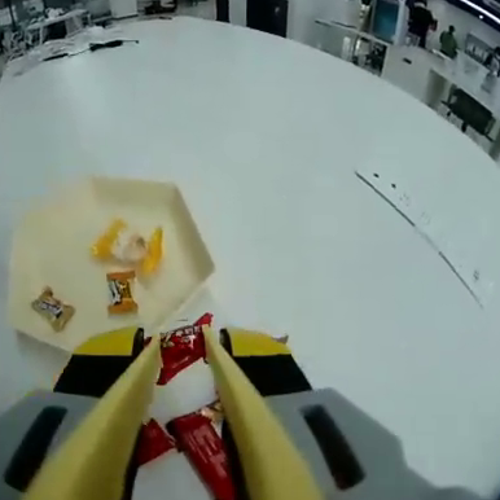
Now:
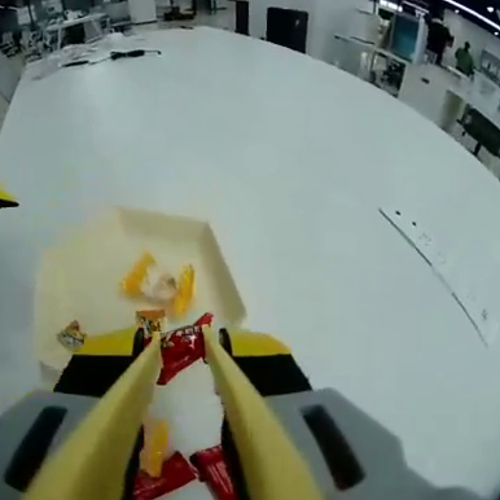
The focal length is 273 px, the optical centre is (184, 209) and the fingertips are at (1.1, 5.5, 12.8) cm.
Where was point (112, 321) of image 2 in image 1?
[84, 286]
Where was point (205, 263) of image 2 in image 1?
[176, 227]
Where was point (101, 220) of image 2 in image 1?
[75, 191]
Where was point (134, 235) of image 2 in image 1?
[106, 204]
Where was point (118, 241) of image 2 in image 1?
[91, 211]
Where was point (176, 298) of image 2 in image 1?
[146, 258]
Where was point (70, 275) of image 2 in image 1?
[45, 245]
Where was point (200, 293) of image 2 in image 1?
[169, 253]
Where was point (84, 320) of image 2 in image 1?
[57, 286]
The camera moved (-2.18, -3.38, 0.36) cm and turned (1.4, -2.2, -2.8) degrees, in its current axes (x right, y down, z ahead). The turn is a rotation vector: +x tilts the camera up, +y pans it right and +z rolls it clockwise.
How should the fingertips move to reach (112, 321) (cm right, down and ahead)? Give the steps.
In image 1: (84, 286)
Lens distortion: too large to triangulate
Estimated depth ≈ 25.0 cm
Right of the camera ≈ -7.2 cm
Down from the camera ≈ 11.3 cm
Offset = (right, down, depth) − fingertips = (-7.2, 11.3, 25.0) − (1.1, 5.5, 12.8) = (-8.3, 5.8, 12.2) cm
Would the fingertips close on that exact spot? no
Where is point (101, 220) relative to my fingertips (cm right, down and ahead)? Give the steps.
In image 1: (75, 191)
Lens distortion: too large to triangulate
Estimated depth ≈ 31.4 cm
Right of the camera ≈ -9.8 cm
Down from the camera ≈ 1.4 cm
Offset = (right, down, depth) − fingertips = (-9.8, 1.4, 31.4) − (1.1, 5.5, 12.8) = (-10.9, -4.1, 18.6) cm
Would the fingertips close on that exact spot? no
